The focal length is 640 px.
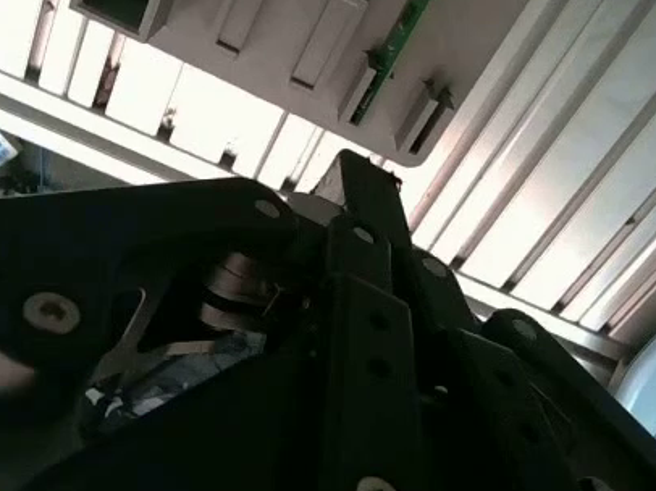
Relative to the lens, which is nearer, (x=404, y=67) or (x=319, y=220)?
(x=319, y=220)

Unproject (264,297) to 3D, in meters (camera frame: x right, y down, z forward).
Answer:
(-0.012, 0.010, 0.119)

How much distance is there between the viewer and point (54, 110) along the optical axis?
36.7 cm

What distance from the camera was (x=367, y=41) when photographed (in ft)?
1.08

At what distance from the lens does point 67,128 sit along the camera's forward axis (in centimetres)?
37.5

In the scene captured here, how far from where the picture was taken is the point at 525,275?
420 mm

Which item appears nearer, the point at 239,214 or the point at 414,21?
the point at 239,214

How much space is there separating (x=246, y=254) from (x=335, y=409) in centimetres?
4.3

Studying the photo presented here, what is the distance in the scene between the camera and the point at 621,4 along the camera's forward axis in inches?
12.75

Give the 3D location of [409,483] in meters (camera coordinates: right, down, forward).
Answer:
(0.009, 0.027, 0.073)

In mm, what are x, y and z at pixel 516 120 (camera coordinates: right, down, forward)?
(106, -71, 361)

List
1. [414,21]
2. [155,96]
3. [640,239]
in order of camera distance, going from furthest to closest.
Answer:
[640,239] → [155,96] → [414,21]

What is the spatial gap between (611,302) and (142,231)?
400 millimetres

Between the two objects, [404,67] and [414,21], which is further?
[404,67]

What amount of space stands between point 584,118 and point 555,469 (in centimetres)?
31.4

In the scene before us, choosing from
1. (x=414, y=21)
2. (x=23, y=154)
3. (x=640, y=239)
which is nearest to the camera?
(x=414, y=21)

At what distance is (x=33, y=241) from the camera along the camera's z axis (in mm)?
83

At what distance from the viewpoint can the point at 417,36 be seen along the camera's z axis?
1.078ft

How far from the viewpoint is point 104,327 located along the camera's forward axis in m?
0.08

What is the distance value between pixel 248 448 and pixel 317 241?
0.06m

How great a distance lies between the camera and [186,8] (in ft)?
1.06

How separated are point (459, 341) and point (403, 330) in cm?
1.2

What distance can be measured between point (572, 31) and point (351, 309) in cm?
29.4
